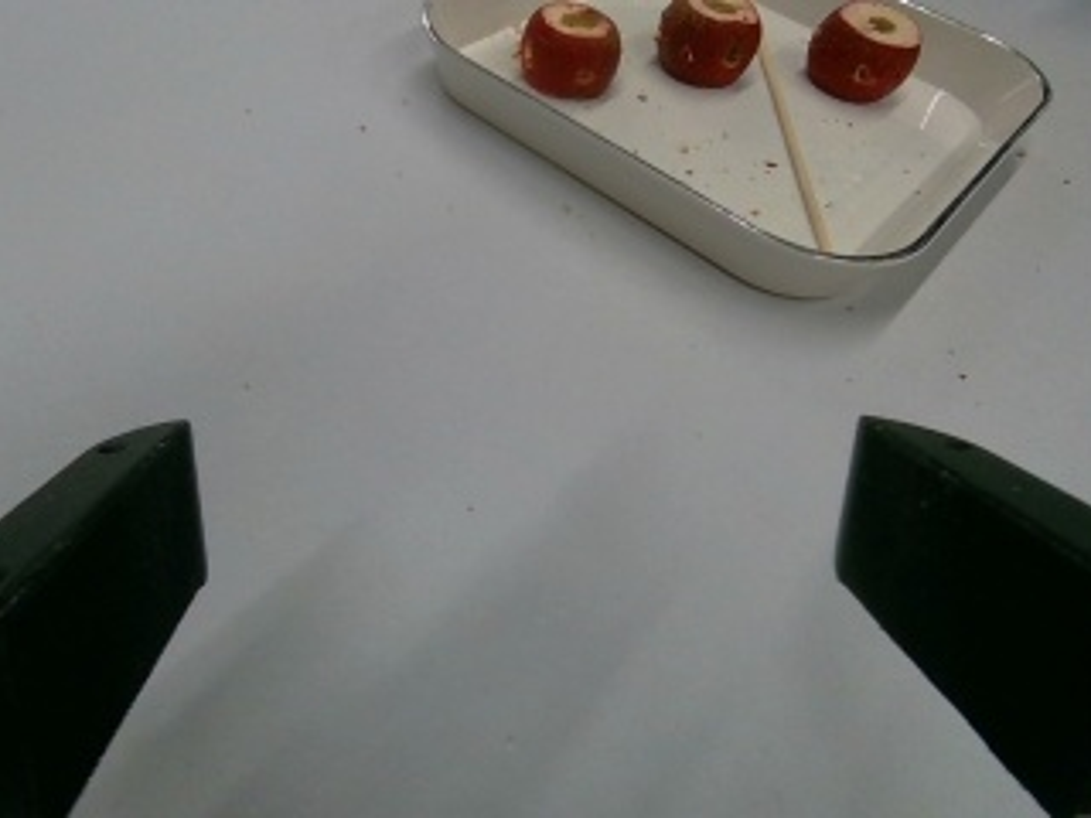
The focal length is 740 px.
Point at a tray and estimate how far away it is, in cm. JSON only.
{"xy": [758, 253], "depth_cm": 16.7}
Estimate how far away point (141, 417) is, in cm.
14.2
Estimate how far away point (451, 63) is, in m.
0.200
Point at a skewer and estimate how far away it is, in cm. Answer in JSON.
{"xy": [796, 144], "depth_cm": 21.2}
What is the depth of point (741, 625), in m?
0.128
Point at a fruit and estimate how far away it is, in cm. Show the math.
Position in the image: (571, 49)
Edge pixels: (519, 49), (618, 49)
Apparent span = 618 - 519 = 99 px
Physical span ≈ 2.8 cm
Distance from the camera = focal length * physical span / apparent span = 740 * 2.8 / 99 = 20.9 cm
